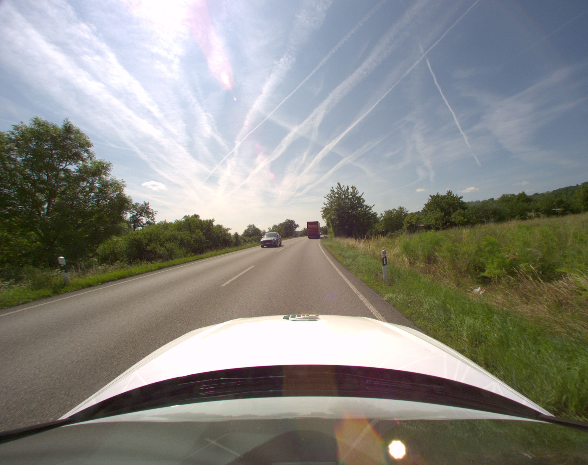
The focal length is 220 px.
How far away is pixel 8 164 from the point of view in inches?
498

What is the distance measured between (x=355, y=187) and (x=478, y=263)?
29650 mm

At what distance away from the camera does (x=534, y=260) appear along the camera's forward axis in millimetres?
5616

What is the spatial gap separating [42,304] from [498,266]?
11.5m

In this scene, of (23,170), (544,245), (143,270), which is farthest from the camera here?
(23,170)

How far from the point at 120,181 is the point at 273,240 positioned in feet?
47.8

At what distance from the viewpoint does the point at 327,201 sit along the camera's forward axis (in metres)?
37.1

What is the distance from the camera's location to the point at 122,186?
18.0 meters

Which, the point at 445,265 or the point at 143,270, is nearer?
the point at 445,265

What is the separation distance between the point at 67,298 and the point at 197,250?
19938 mm

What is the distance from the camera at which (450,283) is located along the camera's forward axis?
6533mm

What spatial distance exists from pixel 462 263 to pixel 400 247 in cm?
363

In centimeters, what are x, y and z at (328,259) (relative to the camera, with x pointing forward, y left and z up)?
(1215, -166, -154)

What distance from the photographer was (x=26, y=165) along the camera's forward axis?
12.2 m

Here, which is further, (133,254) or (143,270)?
(133,254)

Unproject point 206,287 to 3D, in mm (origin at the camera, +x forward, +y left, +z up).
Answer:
(6352, 2659, -1589)

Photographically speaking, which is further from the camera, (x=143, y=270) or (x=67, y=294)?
(x=143, y=270)

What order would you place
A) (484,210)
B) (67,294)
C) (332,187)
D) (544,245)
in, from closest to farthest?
(67,294)
(544,245)
(332,187)
(484,210)

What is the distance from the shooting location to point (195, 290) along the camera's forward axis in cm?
588

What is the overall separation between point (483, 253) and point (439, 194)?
59.5m

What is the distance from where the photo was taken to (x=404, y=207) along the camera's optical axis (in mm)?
55549

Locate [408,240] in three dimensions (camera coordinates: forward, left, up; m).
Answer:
(10.88, -5.48, -0.44)

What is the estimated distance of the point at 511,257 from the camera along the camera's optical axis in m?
6.01
